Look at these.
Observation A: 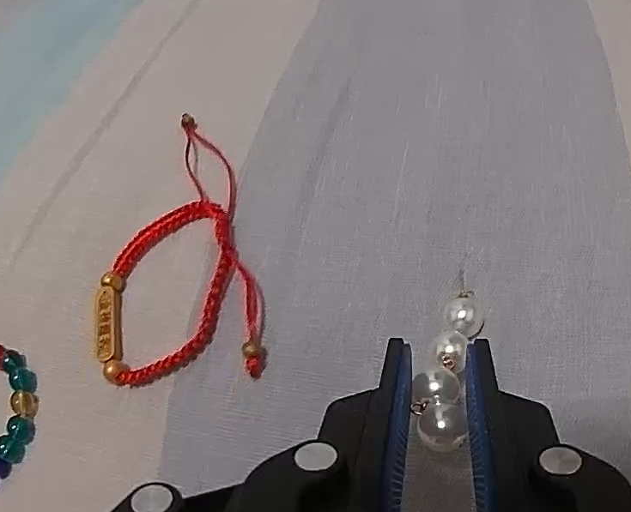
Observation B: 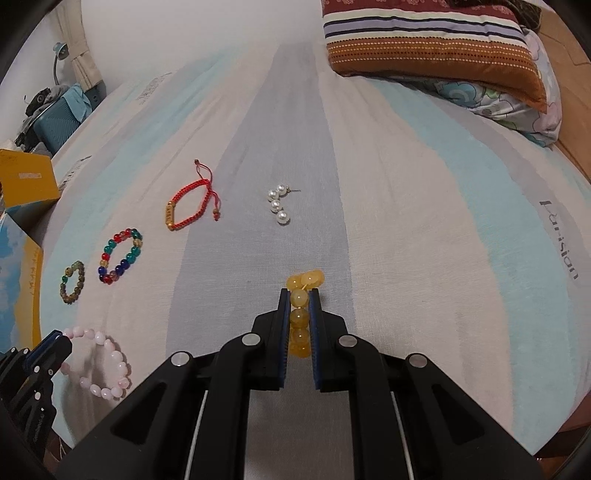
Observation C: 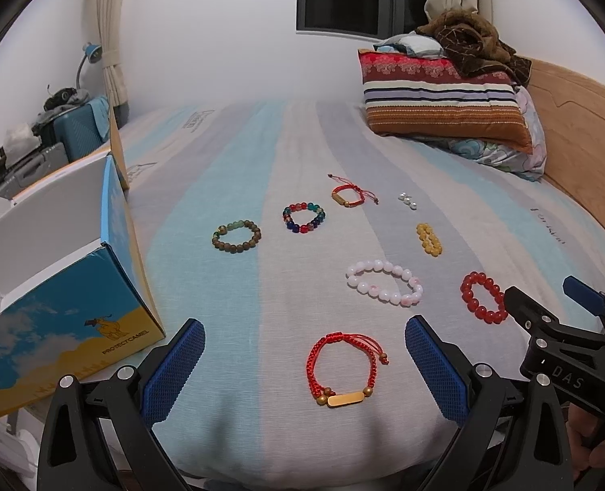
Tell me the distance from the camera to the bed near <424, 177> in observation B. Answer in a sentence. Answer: Its depth is about 23.5 cm.
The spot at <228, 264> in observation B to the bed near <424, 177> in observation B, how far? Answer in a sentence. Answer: It comes to 23.5 cm.
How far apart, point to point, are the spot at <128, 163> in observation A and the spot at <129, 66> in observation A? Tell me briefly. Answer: approx 8.6 cm
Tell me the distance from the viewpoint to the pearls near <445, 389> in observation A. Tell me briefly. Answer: Depth: 13.0 cm.
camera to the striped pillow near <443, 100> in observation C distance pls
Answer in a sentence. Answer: I'd estimate 66.3 cm.
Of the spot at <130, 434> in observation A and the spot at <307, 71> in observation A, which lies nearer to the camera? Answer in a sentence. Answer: That's the spot at <130, 434> in observation A.
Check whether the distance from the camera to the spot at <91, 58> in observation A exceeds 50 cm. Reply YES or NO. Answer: NO
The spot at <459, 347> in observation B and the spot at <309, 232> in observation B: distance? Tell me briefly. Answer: Best guess: 16.1 cm.
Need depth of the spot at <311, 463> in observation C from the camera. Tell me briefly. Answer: Somewhere near 12.0 cm.
